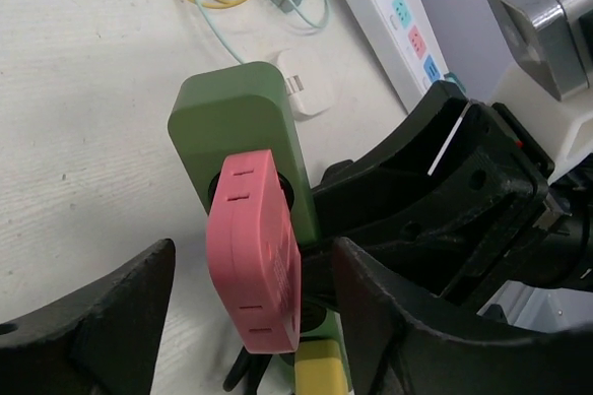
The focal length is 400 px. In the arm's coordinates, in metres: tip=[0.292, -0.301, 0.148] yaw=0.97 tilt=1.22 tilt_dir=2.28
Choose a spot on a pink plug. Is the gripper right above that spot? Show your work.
Pink plug: at (253, 254)
Going straight down, the gripper lands at: (254, 244)
Offset right in the picture: about -0.020 m
Offset up in the picture: about -0.008 m
Picture right, in the arm's axes = (cos(yaw), sin(yaw)) = (cos(0.97), sin(0.97)) = (0.565, 0.825)
Picture up, in the arm's axes = (-sin(yaw), cos(yaw)) = (-0.825, 0.565)
Move = offset right * picture right + offset up * picture up = -0.020 * (0.565, 0.825) + (-0.008) * (-0.825, 0.565) = (-0.005, -0.021) m
New position = tip + move = (0.292, -0.301) + (-0.005, -0.021) = (0.287, -0.322) m
Distance to move = sqrt((-0.005)^2 + (-0.021)^2) = 0.022 m
Lined up (within 0.02 m)? 0.022 >= 0.02, so no
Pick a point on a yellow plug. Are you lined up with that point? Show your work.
Yellow plug: at (321, 379)
Going straight down, the gripper lands at: (254, 244)
Offset right in the picture: about 0.081 m
Offset up in the picture: about -0.062 m
Picture right, in the arm's axes = (cos(yaw), sin(yaw)) = (cos(0.97), sin(0.97)) = (0.565, 0.825)
Picture up, in the arm's axes = (-sin(yaw), cos(yaw)) = (-0.825, 0.565)
Move = offset right * picture right + offset up * picture up = 0.081 * (0.565, 0.825) + (-0.062) * (-0.825, 0.565) = (0.097, 0.032) m
New position = tip + move = (0.292, -0.301) + (0.097, 0.032) = (0.389, -0.269) m
Distance to move = sqrt(0.097^2 + 0.032^2) = 0.102 m
Lined up (within 0.02 m)? 0.102 >= 0.02, so no
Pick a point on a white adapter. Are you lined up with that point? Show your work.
White adapter: at (312, 96)
Going straight down, the gripper lands at: (254, 244)
Offset right in the picture: about 0.144 m
Offset up in the picture: about 0.164 m
Picture right, in the arm's axes = (cos(yaw), sin(yaw)) = (cos(0.97), sin(0.97)) = (0.565, 0.825)
Picture up, in the arm's axes = (-sin(yaw), cos(yaw)) = (-0.825, 0.565)
Move = offset right * picture right + offset up * picture up = 0.144 * (0.565, 0.825) + 0.164 * (-0.825, 0.565) = (-0.054, 0.211) m
New position = tip + move = (0.292, -0.301) + (-0.054, 0.211) = (0.238, -0.090) m
Distance to move = sqrt((-0.054)^2 + 0.211^2) = 0.218 m
Lined up (within 0.02 m)? 0.218 >= 0.02, so no
